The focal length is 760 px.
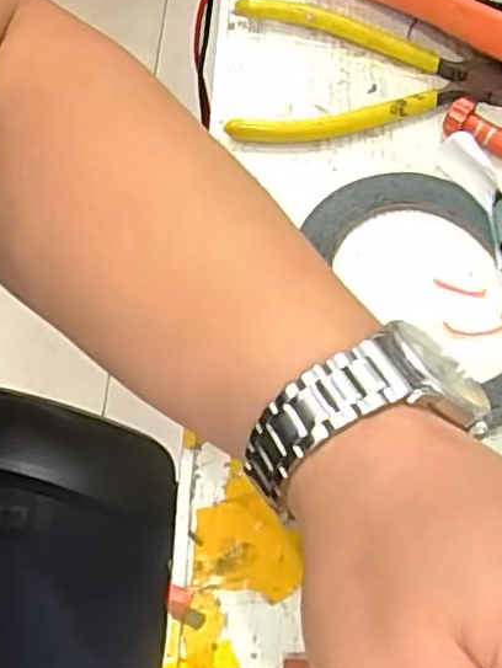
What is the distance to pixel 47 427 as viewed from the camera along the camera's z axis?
16.18 inches

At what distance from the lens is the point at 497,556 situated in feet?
0.497

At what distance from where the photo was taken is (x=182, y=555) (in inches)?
10.59

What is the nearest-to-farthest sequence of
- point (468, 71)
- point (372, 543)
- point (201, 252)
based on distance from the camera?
point (372, 543), point (201, 252), point (468, 71)

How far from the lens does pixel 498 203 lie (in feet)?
1.047

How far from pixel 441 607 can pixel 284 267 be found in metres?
0.116

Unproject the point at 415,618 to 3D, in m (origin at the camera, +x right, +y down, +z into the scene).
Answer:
(0.032, 0.055, 0.154)

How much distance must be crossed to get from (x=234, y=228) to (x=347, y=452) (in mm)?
88

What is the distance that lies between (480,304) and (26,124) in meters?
0.194

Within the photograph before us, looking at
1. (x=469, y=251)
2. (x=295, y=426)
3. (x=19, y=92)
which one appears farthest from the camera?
(x=469, y=251)

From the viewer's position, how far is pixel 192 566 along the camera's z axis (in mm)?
268

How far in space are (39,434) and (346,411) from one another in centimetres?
25.0

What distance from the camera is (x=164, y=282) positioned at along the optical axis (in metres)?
0.241

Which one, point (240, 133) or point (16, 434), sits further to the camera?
point (16, 434)

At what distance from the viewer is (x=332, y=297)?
0.769ft

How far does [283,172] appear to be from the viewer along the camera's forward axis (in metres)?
0.343

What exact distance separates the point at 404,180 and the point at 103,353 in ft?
0.517

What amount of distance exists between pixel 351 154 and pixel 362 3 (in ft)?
0.325

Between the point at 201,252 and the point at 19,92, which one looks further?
the point at 19,92

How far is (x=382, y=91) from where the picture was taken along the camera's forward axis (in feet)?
1.203

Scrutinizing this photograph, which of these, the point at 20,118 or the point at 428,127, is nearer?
the point at 20,118

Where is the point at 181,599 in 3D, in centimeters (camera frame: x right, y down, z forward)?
(-2.3, 8.7, 26.3)

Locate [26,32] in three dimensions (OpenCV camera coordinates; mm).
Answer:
(-88, -119, 293)
